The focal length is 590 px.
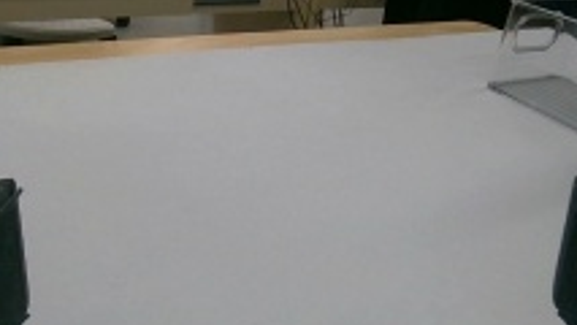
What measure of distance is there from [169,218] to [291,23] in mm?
1580

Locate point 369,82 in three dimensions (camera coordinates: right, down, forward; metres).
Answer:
(0.063, -0.064, 0.480)

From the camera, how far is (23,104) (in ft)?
1.17

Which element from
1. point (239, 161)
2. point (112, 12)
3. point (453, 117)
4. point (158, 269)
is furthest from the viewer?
point (112, 12)

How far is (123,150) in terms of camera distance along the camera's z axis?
32.7cm

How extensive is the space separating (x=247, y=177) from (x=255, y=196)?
1.9 centimetres

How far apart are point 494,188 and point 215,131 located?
167 mm

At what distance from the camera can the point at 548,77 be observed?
47.6cm

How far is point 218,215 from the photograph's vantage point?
285 mm

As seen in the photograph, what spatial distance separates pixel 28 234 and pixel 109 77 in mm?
188

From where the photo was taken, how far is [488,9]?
1.47 meters

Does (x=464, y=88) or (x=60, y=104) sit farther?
(x=464, y=88)

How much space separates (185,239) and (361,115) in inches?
7.66

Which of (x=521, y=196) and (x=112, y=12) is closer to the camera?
(x=521, y=196)

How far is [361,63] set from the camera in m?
0.52

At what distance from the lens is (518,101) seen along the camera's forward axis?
486 mm

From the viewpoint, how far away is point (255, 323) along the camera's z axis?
22.7 centimetres

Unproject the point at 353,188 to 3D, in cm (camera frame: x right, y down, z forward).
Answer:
(3.5, 1.4, 33.0)

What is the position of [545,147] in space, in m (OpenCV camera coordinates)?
(0.172, -0.010, 0.416)

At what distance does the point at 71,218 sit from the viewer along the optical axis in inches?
10.43

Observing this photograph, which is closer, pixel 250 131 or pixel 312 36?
pixel 250 131

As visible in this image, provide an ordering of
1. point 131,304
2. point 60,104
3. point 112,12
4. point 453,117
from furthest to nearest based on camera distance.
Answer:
point 112,12 > point 453,117 > point 60,104 > point 131,304

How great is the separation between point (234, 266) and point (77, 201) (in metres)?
0.09
